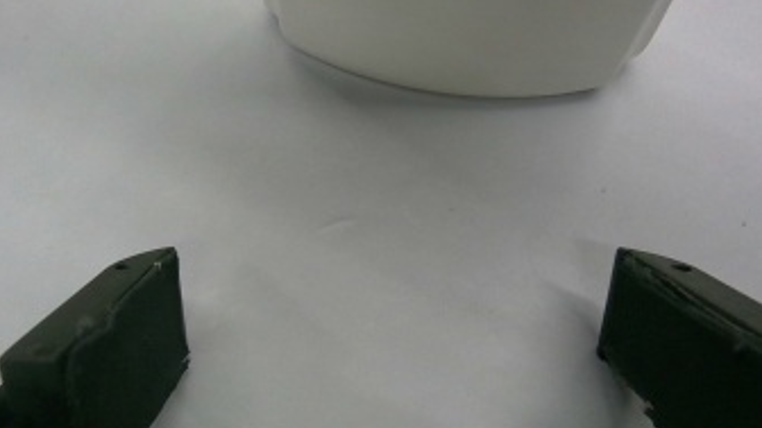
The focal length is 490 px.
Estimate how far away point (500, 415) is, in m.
0.094
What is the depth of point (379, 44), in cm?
11.8
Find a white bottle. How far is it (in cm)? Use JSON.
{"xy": [470, 35], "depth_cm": 11.0}
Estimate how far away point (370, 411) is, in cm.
9.5
